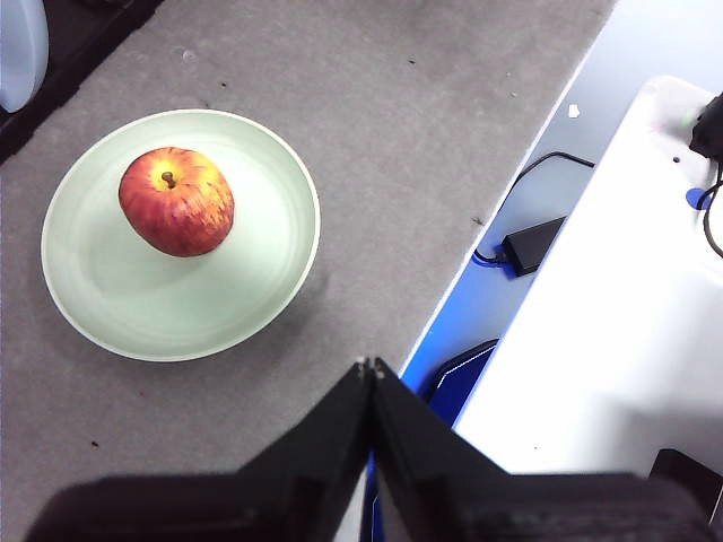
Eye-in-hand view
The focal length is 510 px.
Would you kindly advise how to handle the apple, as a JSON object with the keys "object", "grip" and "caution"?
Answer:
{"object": "apple", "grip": "gentle but secure, around its sides", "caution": "avoid squeezing hard or dropping it, as it can bruise"}
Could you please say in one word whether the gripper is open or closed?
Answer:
Closed
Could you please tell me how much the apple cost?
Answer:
Sorry, I can't tell its price.
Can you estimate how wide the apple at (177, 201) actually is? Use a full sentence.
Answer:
For the apple at (177, 201), the width is 7.0 centimetres.
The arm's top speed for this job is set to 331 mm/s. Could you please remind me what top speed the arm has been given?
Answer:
The arm's top speed is set to 331 mm/s.
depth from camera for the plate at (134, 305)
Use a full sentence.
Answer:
The camera is separated from the plate at (134, 305) by 37.7 centimetres.
